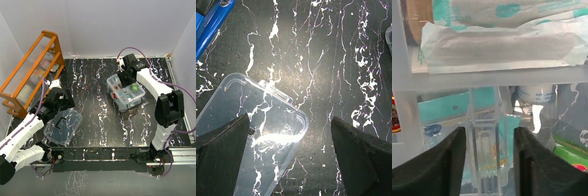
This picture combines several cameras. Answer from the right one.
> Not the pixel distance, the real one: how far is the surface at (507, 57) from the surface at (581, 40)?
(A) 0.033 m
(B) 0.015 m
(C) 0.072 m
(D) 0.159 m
(A) 0.033 m
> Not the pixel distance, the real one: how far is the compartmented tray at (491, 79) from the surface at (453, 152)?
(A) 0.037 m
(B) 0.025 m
(A) 0.037 m
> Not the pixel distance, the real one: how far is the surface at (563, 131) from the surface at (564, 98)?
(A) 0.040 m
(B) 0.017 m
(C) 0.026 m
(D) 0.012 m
(A) 0.040 m
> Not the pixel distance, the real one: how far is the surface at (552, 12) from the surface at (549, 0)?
0.005 m
